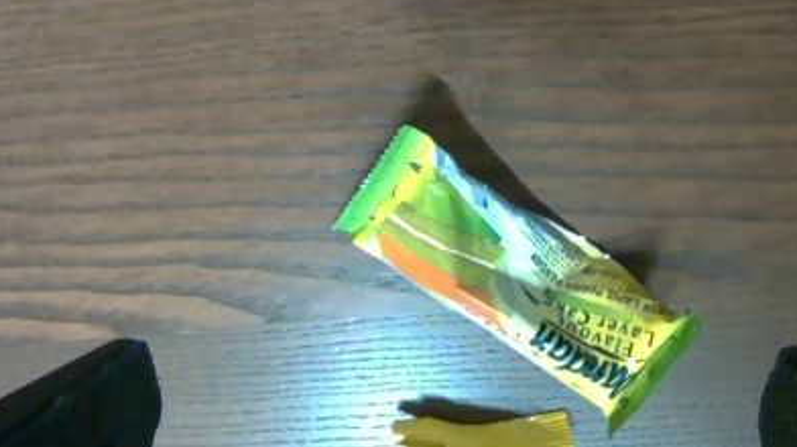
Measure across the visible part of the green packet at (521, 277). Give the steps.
Real size ≈ 11.7 cm
Opposite edges: (373, 169), (660, 379)
Size in pixels = sqrt((660 - 373)^2 + (379 - 169)^2) = 356 px
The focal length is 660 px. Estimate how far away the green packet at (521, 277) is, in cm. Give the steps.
Depth = focal length * real size / size in pixels = 660 * 11.7 / 356 = 21.7 cm
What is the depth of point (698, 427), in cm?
24.2
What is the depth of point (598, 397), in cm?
21.6
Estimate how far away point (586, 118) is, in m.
0.241
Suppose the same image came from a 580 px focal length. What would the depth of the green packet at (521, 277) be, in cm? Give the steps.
Depth = focal length * real size / size in pixels = 580 * 11.7 / 356 = 19.1 cm
